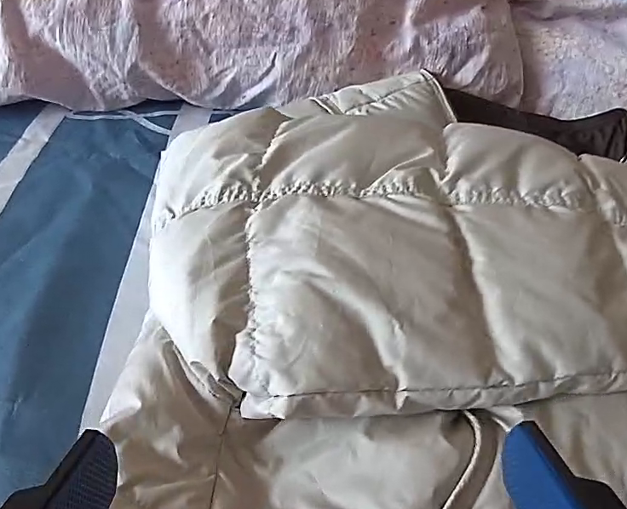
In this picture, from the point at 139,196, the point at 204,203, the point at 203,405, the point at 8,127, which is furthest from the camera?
the point at 8,127

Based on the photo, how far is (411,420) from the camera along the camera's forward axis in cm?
19.5

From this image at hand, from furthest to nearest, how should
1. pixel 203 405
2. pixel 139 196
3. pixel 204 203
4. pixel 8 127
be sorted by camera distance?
1. pixel 8 127
2. pixel 139 196
3. pixel 204 203
4. pixel 203 405

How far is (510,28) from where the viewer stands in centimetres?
41.6

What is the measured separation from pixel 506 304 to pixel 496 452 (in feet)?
0.21

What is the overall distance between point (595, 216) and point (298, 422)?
7.29 inches

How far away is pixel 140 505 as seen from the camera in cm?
16.5

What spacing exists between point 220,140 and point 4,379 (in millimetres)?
174

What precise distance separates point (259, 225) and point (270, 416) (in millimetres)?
89

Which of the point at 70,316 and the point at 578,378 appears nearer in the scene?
the point at 578,378

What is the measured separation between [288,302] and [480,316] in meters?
0.08

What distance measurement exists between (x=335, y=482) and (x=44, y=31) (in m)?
0.39

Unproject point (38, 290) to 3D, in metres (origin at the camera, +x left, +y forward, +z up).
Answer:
(0.155, 0.268, -0.019)

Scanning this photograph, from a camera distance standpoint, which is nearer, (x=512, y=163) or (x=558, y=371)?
(x=558, y=371)

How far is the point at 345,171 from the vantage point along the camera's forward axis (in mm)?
263

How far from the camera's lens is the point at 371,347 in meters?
0.20

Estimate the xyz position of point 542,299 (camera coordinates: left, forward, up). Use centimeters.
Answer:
(-10.0, 21.4, -1.8)

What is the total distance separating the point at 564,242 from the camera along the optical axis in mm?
234

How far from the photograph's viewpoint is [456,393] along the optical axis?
198 millimetres

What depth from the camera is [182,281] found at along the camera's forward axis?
0.740 feet

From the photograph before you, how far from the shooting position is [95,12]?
1.174ft

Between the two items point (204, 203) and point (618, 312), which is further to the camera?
point (204, 203)

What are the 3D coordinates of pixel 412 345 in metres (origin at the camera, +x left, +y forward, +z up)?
(-0.039, 0.202, -0.035)
